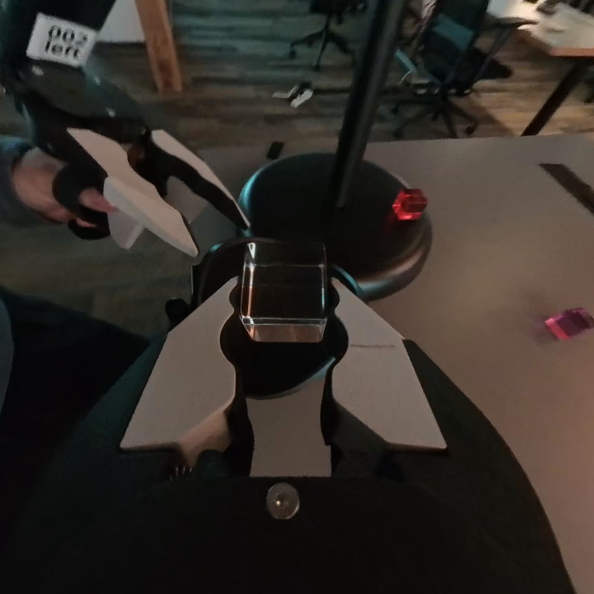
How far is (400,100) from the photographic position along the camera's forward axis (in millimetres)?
2383

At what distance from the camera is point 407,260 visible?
1.020 feet

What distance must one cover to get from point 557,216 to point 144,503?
574 millimetres

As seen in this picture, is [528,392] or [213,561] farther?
[528,392]

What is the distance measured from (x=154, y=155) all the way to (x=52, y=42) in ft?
0.26

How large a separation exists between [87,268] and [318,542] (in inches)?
62.08

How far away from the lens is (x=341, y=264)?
29.5 centimetres

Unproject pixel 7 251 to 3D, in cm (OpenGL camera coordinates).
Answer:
(-136.5, 21.1, -126.9)

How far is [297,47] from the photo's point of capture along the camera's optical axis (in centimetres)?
306.9

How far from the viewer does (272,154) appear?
443 millimetres

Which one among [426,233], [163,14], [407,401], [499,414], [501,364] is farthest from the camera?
[163,14]

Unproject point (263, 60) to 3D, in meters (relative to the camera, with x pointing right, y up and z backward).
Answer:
(-0.339, 2.315, -2.822)

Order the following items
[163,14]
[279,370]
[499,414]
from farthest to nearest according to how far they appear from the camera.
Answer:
[163,14]
[499,414]
[279,370]

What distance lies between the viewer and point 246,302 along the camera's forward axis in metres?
0.12

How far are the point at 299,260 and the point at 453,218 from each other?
0.36 meters

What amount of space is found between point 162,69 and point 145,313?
207.4 cm

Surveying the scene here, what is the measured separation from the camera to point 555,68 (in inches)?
135.36

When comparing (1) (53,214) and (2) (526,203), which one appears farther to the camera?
(2) (526,203)

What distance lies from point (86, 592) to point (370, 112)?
312 millimetres

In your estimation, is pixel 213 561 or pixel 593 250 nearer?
pixel 213 561

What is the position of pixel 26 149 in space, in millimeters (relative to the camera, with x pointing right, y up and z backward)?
(-209, 114, -212)

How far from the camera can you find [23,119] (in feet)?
6.10

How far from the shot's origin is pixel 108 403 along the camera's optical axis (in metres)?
0.07
